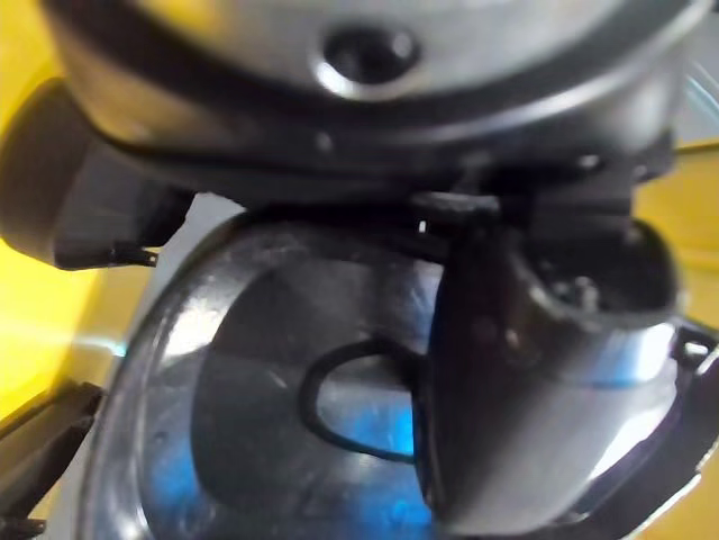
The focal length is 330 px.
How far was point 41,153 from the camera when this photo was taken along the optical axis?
0.16m

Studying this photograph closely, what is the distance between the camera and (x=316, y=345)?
0.09 meters

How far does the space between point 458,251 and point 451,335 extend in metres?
0.02

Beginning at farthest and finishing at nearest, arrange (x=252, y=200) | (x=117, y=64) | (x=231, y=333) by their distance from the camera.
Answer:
(x=231, y=333) > (x=252, y=200) > (x=117, y=64)

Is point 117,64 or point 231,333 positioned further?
point 231,333

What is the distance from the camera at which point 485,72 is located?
0.140 ft

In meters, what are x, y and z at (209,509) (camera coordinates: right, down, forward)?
(-0.044, 0.057, 0.089)

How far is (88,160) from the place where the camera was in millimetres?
163

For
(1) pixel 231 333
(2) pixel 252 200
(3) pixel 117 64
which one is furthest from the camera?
(1) pixel 231 333

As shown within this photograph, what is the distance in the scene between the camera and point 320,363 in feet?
0.28

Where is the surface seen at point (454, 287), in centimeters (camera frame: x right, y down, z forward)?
(1.5, -0.1, 6.2)

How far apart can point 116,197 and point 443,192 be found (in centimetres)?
21.9

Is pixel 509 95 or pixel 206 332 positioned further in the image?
pixel 206 332

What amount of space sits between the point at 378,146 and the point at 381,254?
3.4 cm

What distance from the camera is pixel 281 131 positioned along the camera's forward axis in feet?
0.15

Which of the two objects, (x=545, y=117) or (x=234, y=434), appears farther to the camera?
(x=234, y=434)

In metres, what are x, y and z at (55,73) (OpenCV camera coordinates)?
(-0.164, -0.113, 0.168)

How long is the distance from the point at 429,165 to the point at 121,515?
0.10 m

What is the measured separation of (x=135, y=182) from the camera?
7.82 inches

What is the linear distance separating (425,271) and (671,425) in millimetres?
109

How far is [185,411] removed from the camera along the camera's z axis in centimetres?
8.5

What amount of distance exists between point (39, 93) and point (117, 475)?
0.19m

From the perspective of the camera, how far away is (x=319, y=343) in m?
0.08
